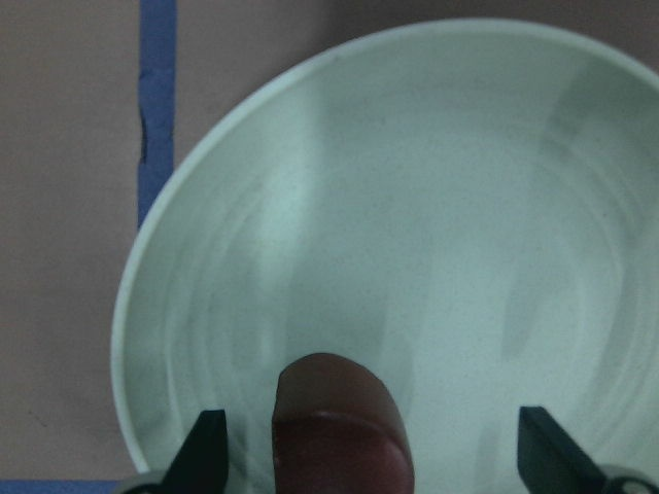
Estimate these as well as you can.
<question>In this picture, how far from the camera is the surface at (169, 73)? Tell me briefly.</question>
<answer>The distance between the lens and the surface at (169, 73) is 0.135m.</answer>
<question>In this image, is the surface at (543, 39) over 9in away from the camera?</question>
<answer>No.</answer>
